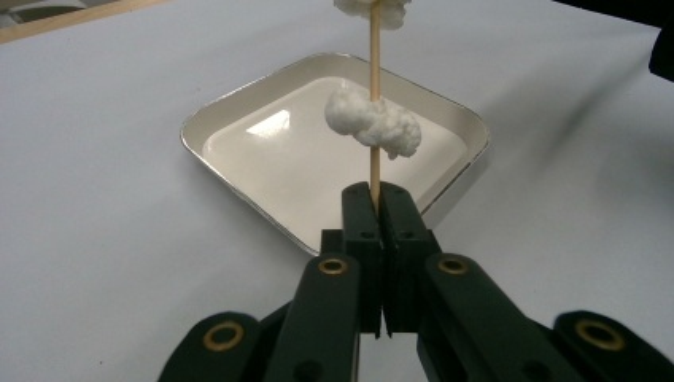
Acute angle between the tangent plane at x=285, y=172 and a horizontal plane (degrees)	1
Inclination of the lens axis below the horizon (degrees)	48
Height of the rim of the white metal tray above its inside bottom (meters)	0.015
